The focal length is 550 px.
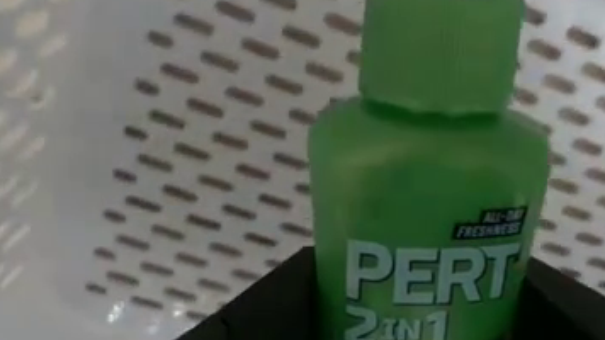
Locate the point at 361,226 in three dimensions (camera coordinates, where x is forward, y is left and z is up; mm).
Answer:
(77, -8, -8)

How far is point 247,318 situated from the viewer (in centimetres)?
7.4

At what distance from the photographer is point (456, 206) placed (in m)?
0.073

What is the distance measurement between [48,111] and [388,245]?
0.090 meters

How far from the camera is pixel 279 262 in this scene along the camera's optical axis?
0.463 ft

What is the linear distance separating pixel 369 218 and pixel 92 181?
0.080 meters

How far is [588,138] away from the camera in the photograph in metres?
0.126

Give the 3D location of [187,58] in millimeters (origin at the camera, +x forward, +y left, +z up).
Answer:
(121, 24, 24)

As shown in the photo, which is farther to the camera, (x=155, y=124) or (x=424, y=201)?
(x=155, y=124)

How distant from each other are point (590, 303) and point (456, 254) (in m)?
0.021

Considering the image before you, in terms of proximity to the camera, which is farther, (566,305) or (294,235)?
(294,235)

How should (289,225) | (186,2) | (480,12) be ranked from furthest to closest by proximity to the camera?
(289,225), (186,2), (480,12)

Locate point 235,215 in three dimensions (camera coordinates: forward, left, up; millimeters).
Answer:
(136, 16, -11)

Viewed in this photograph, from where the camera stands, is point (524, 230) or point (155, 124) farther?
point (155, 124)

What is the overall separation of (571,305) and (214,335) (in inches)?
1.94

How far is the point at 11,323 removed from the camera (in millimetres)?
154

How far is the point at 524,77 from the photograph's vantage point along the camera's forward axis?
0.120 m

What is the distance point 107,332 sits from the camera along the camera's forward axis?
0.149 meters

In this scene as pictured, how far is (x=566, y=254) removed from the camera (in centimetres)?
13.9

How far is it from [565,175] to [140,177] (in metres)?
0.102

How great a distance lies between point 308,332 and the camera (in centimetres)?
8.5

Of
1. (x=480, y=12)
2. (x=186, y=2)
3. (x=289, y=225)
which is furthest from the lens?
(x=289, y=225)
